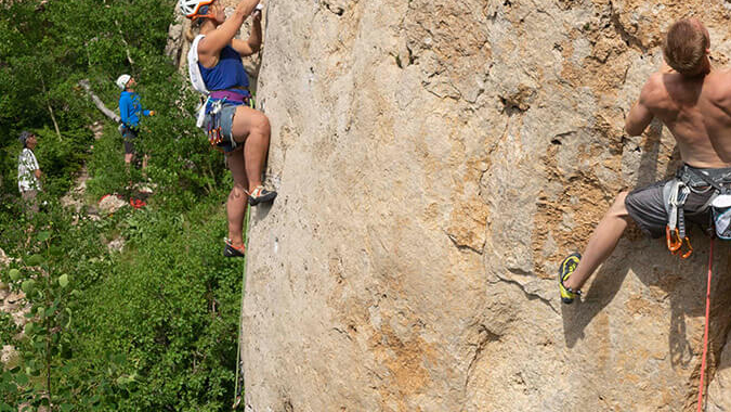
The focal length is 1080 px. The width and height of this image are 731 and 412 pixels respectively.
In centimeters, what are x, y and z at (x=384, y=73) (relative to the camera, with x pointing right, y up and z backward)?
(14, 96, -783)

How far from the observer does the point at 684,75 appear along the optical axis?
6044 millimetres

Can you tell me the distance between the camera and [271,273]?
30.7ft

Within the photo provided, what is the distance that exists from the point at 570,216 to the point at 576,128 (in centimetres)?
57

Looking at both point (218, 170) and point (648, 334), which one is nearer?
point (648, 334)

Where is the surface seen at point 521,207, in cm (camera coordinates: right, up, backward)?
(98, 0, -706)

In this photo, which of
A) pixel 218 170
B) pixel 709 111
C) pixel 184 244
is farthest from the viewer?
pixel 218 170

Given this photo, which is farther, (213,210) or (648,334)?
(213,210)

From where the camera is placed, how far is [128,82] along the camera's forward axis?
25.1 meters

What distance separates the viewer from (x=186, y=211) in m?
25.1

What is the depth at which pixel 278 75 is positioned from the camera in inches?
374

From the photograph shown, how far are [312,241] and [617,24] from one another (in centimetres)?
318

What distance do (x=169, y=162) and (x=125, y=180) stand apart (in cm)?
271

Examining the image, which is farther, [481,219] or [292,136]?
[292,136]

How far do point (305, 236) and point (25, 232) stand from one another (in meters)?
18.3

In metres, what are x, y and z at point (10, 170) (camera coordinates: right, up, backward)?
(-11.02, 1.07, -32.90)

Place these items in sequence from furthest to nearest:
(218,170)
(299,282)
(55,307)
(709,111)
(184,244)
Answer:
(218,170) > (184,244) > (299,282) > (55,307) > (709,111)

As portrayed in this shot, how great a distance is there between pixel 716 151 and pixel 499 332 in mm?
1993

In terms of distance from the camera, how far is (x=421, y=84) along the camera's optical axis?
24.8 ft

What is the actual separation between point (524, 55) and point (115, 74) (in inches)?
1002

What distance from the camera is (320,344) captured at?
851 cm

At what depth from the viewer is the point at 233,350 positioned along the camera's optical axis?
20.8 m

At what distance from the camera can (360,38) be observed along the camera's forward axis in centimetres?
807
